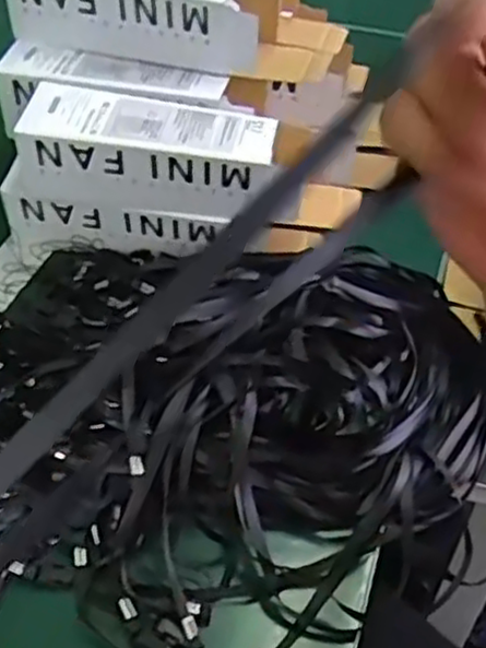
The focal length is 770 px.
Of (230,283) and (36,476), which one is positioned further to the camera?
(230,283)

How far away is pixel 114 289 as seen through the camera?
0.56 meters

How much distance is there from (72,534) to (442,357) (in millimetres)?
259

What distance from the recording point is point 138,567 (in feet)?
1.37

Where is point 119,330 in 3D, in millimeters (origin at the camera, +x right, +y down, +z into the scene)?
(-84, 5, 522)

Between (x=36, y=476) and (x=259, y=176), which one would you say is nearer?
(x=36, y=476)

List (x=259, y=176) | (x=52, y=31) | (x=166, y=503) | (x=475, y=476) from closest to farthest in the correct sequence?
(x=166, y=503) < (x=475, y=476) < (x=259, y=176) < (x=52, y=31)

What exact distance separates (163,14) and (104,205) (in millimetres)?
144

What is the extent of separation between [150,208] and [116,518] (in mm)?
236

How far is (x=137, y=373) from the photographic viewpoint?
49.2 centimetres

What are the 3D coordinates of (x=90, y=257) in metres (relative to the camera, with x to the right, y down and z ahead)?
(-0.120, -0.052, 0.602)

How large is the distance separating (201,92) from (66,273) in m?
0.17

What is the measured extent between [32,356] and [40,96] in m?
0.19

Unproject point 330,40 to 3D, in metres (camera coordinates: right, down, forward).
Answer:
(0.072, -0.233, 0.641)

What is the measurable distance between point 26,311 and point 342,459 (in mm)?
248

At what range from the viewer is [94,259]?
602 mm

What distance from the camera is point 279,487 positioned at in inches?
17.29

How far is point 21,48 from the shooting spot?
1.980ft

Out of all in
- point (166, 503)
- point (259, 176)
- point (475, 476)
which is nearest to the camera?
point (166, 503)

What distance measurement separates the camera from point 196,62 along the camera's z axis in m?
0.59

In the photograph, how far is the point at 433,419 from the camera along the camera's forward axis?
496 mm

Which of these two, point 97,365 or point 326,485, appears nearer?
point 326,485

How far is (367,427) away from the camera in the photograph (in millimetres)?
465
